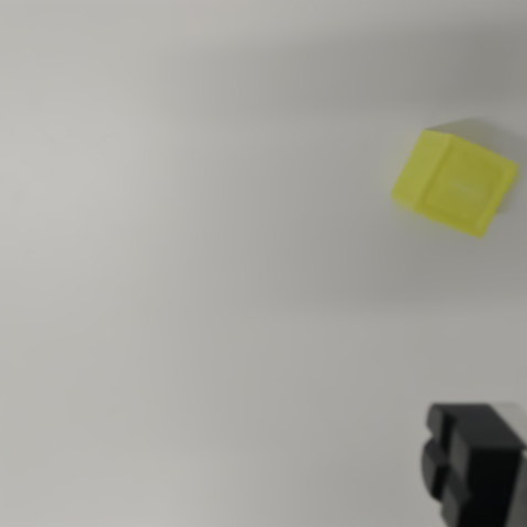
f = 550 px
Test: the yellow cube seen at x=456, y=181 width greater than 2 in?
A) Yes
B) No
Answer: A
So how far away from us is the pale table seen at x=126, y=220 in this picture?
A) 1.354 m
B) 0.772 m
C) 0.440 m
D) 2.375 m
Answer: C
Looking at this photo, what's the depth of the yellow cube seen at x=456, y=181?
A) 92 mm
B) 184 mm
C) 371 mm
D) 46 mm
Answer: C
